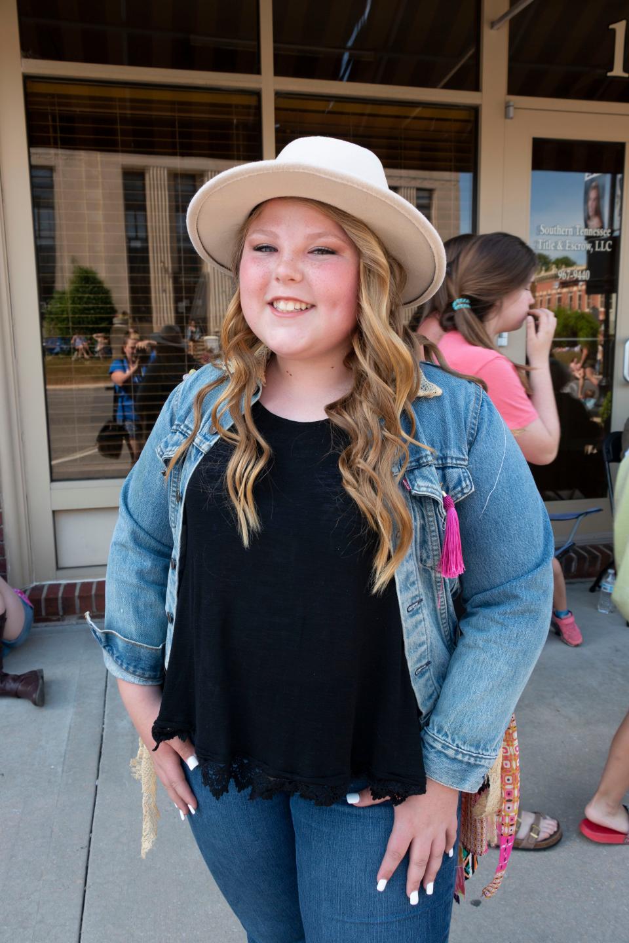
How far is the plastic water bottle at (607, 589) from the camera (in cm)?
443.0
